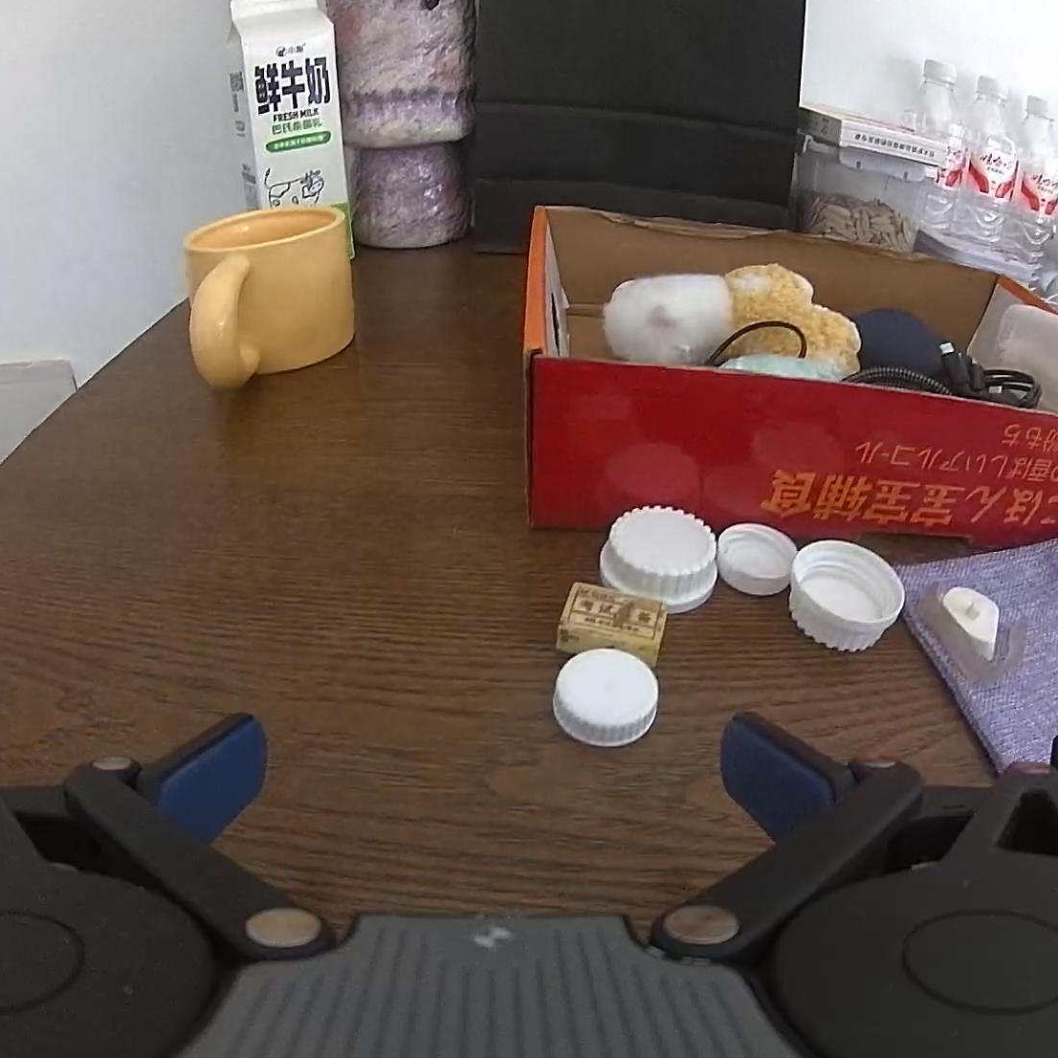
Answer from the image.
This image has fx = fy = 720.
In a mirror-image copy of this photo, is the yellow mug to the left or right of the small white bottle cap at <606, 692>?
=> right
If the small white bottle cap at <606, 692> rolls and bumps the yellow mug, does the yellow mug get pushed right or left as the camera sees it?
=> left
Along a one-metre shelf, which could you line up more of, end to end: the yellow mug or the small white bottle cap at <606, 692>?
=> the small white bottle cap
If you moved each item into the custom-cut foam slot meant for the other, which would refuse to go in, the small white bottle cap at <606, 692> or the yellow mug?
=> the yellow mug
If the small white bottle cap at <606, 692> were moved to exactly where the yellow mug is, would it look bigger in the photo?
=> no
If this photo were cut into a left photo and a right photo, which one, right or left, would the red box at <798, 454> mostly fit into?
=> right
